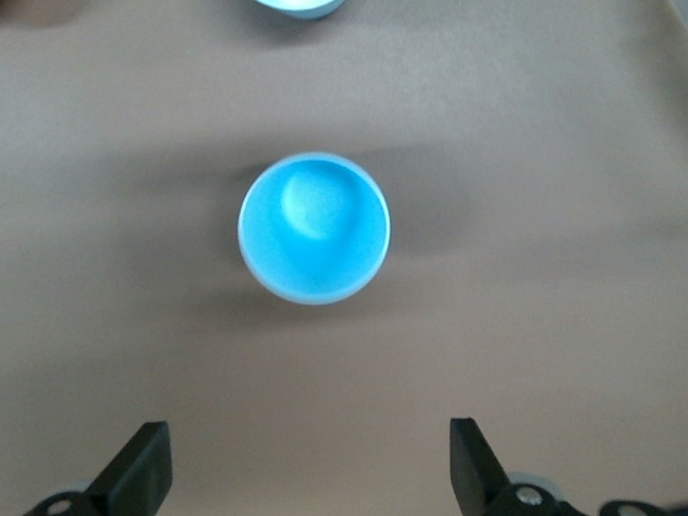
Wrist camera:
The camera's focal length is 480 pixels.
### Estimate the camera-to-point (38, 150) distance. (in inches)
Looking through the camera, point (38, 150) is about 12.2 inches away.

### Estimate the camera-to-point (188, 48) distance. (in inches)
Looking through the camera, point (188, 48) is about 11.5 inches away.

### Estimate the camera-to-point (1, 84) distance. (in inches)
Looking through the camera, point (1, 84) is about 11.7 inches away.

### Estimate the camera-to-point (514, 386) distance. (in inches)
Looking through the camera, point (514, 386) is about 14.1 inches away.

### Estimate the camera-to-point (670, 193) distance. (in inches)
Looking through the camera, point (670, 193) is about 12.5 inches away.

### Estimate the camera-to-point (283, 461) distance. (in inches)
Looking through the camera, point (283, 461) is about 14.9 inches away.

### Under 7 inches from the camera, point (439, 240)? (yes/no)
No.

